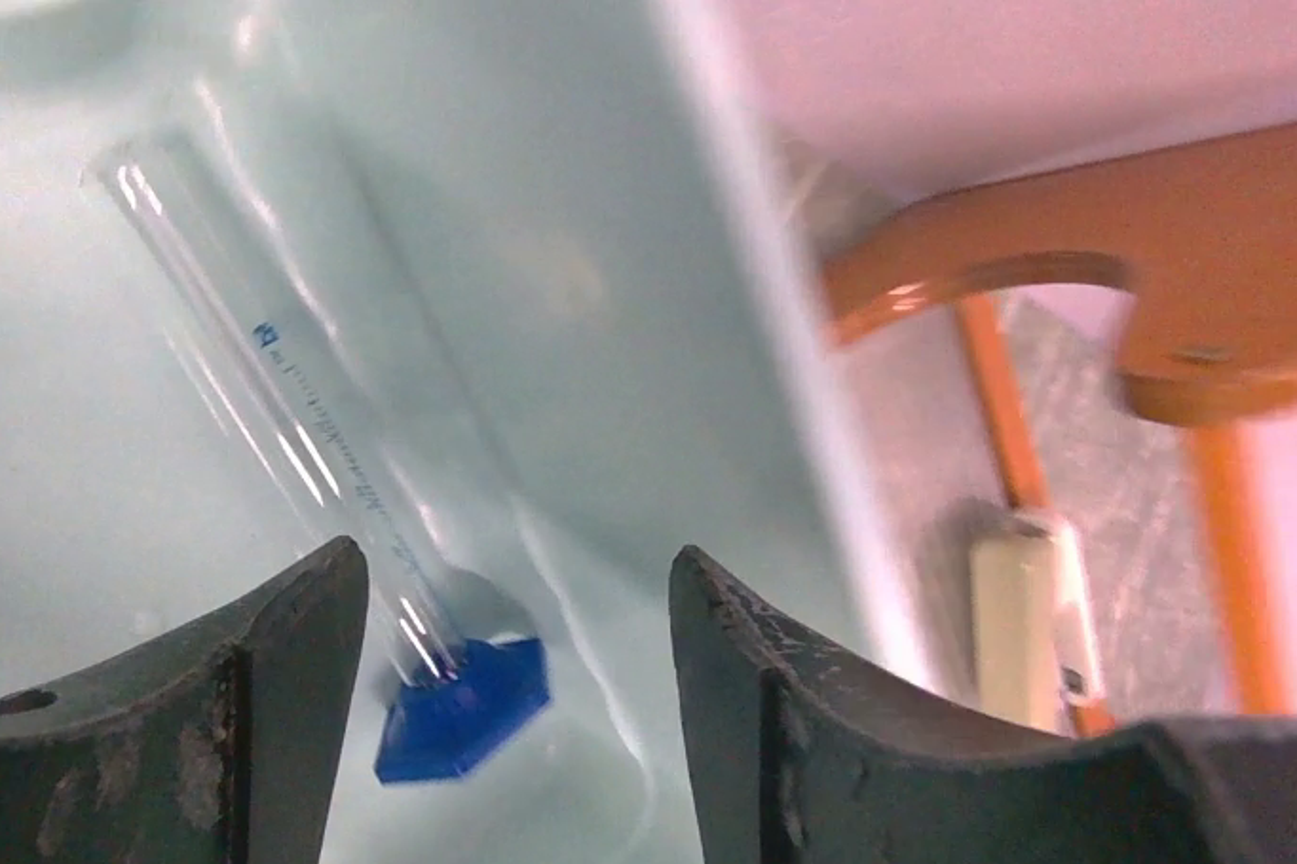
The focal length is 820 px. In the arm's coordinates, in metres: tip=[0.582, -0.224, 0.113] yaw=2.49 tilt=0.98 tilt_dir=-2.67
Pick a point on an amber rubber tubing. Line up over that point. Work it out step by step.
Amber rubber tubing: pixel (1220, 456)
Spot straight below the gripper: (351, 510)
Gap right in the picture ≈ 0.131 m
Gap up in the picture ≈ 0.018 m
Picture right, in the arm's axes = (cos(yaw), sin(yaw)) = (cos(2.49), sin(2.49)) = (-0.795, 0.606)
Picture up, in the arm's axes = (-sin(yaw), cos(yaw)) = (-0.606, -0.795)
Move = gap right × picture right + gap up × picture up = 0.131 × (-0.795, 0.606) + 0.018 × (-0.606, -0.795) = (-0.115, 0.065) m
Target = tip + move = (0.582, -0.224) + (-0.115, 0.065) = (0.467, -0.159) m
Distance to move = √((-0.115)² + 0.065²) = 0.132 m
Lined up before the move (within 0.02 m)? 0.132 ≥ 0.02, so no
